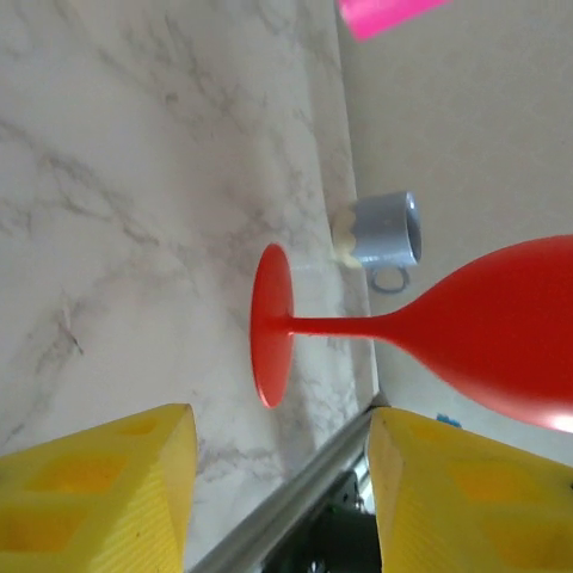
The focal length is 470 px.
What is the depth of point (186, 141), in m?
0.336
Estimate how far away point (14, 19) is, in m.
0.223
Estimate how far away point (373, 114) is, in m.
0.731
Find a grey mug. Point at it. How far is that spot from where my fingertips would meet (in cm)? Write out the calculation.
Where the fingertips would meet: at (284, 430), depth ~ 9.5 cm
Grey mug: at (375, 232), depth ~ 54.6 cm
Forward = object depth - fingertip depth = 54.6 - 9.5 = 45.1 cm
Right of the fingertips ~ 11.0 cm
Down from the fingertips ~ -9.1 cm
Distance = sqrt(forward**2 + right**2 + down**2) = sqrt(45.1**2 + 11.0**2 + (-9.1)**2) = 47.3 cm
